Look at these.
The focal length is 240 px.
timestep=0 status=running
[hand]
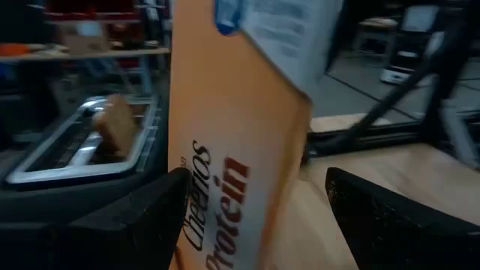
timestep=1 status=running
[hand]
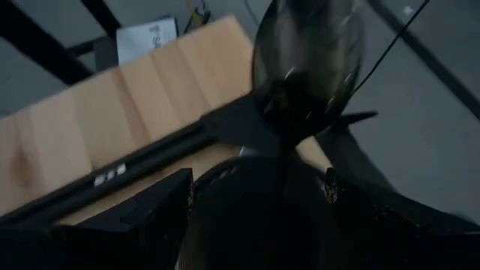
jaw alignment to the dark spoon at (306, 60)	Right: 0.012 m and up: 0.051 m
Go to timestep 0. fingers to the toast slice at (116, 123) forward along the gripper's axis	0.141 m
